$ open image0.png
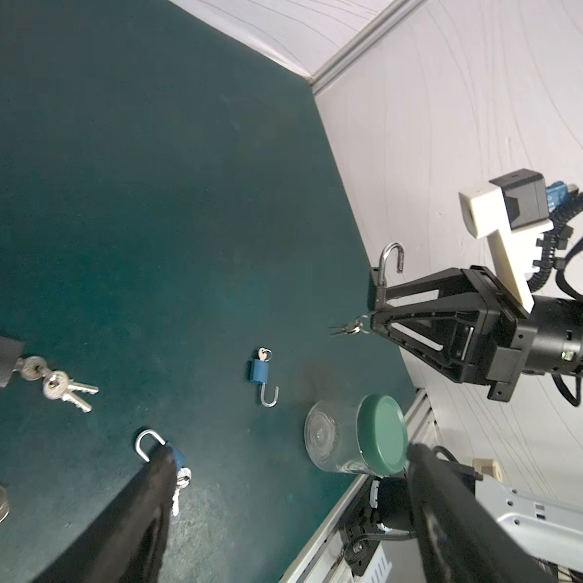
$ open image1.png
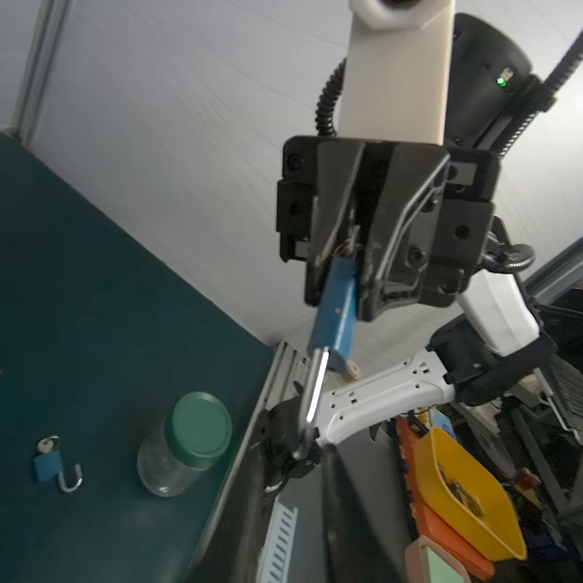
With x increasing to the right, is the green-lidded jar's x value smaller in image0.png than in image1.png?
no
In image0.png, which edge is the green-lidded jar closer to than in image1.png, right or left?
right
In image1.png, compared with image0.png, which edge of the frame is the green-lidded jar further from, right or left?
right
